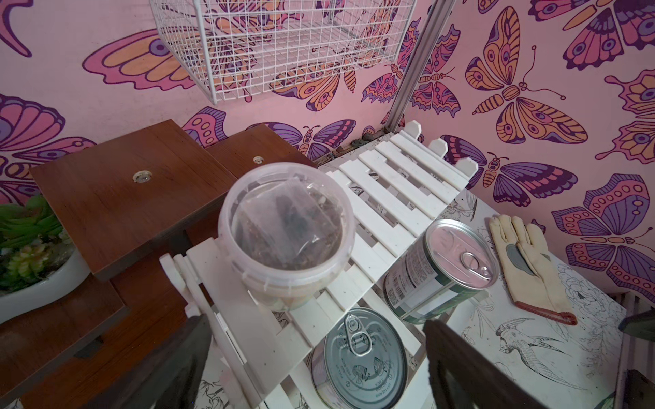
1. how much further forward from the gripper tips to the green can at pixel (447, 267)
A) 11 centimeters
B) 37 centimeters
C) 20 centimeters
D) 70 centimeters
A
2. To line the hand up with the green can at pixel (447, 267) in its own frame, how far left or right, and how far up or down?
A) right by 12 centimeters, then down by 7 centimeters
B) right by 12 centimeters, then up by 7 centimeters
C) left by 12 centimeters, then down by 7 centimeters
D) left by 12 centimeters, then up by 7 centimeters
A
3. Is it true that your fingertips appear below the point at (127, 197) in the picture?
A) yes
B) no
A
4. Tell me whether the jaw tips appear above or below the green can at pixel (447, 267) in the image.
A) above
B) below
B
